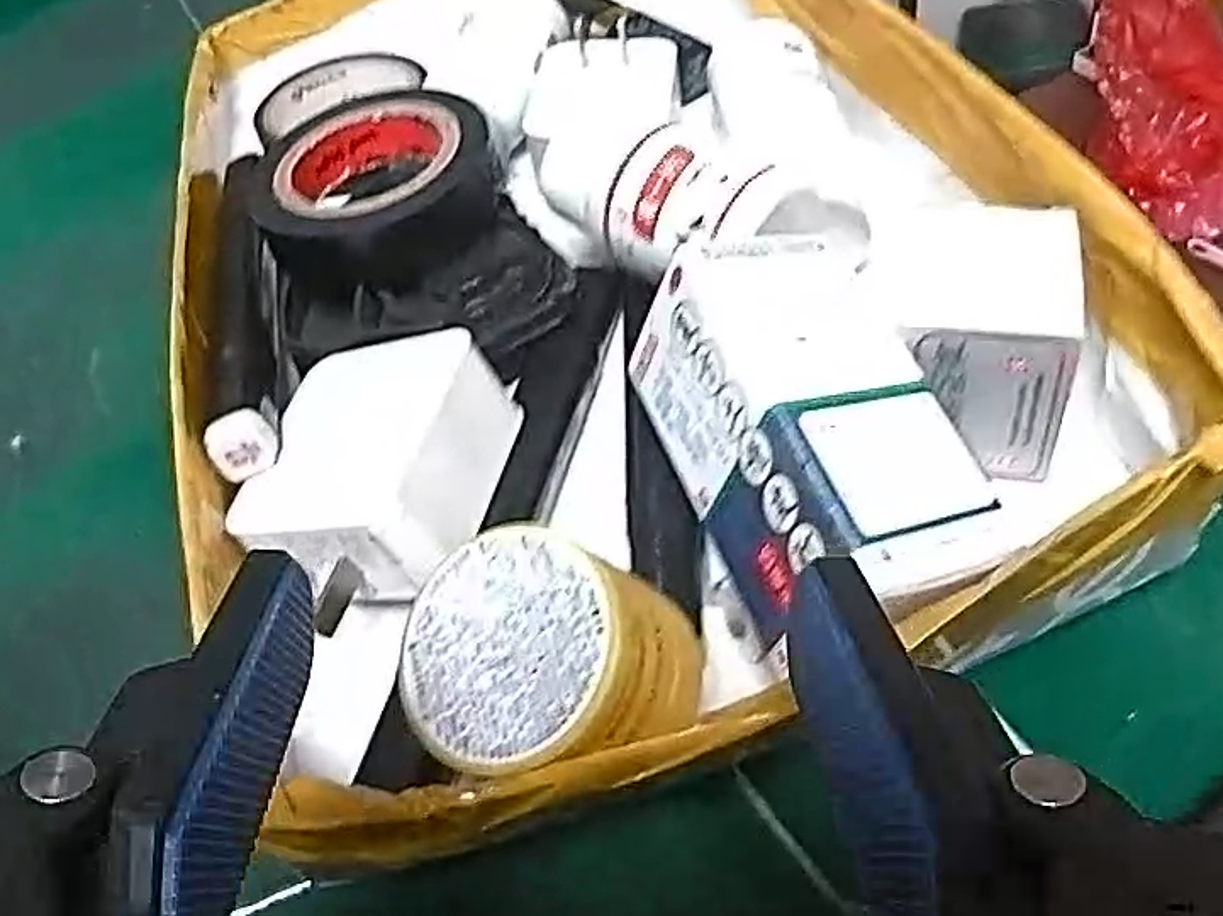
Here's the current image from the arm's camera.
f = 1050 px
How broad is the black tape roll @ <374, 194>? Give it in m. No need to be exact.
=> 0.06
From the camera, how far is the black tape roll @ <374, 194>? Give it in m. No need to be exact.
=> 0.24
